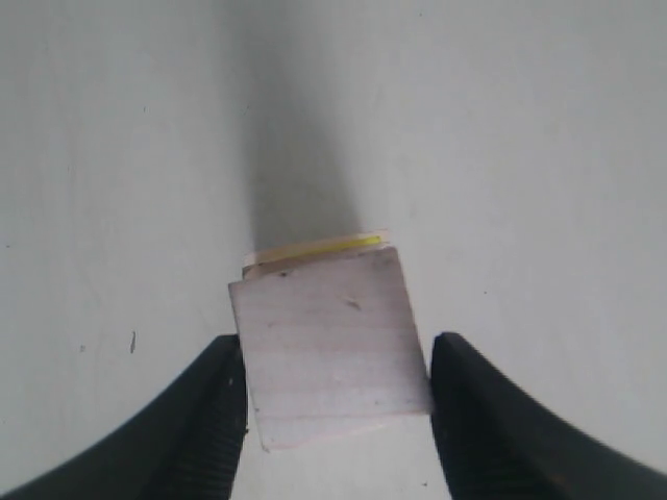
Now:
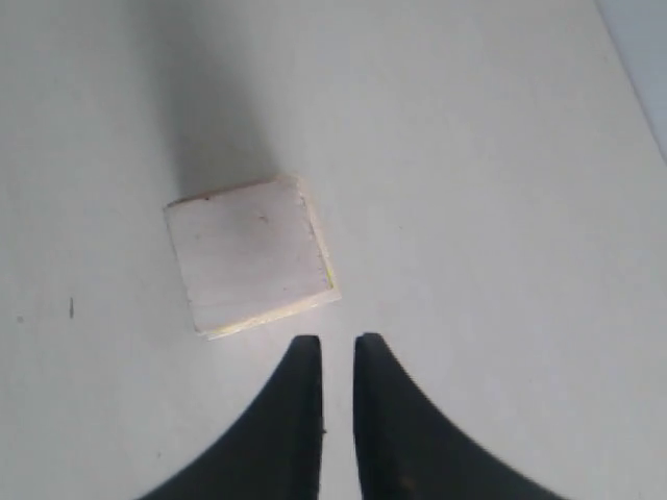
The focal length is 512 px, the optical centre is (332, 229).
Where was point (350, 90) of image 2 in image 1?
[442, 136]
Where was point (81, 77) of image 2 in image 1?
[169, 109]
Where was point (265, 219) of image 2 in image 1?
[355, 305]
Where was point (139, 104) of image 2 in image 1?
[221, 139]
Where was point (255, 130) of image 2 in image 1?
[337, 173]
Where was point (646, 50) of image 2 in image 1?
out of view
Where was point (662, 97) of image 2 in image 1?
out of view
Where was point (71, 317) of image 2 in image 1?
[130, 353]
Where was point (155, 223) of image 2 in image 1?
[225, 262]
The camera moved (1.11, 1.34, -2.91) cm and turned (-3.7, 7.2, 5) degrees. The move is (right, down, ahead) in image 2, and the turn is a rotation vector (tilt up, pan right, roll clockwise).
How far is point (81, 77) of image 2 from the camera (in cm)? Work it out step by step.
Match in image 1: (169, 109)
Lens distortion: small
Corrected for the turn = (169, 109) rotated by (3.7, -7.2, -5) degrees = (79, 85)
Disparity in y = 85 - 77 = 8 px, too small to triangulate
Estimated depth ~ 38.4 cm
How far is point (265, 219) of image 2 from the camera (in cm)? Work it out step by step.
Match in image 1: (355, 305)
Lens distortion: small
Corrected for the turn = (355, 305) rotated by (3.7, -7.2, -5) degrees = (296, 272)
Disparity in y = 272 - 219 = 53 px
Pixels from centre = 272 - 229 = 43 px
Depth = (focal length * move down - pixels from centre * move ahead) / disparity = (512 * 1.34 - 43 * (-2.91)) / 53 = (686.08 - (-125.13)) / 53 = 811.21 / 53 = 15.3 cm
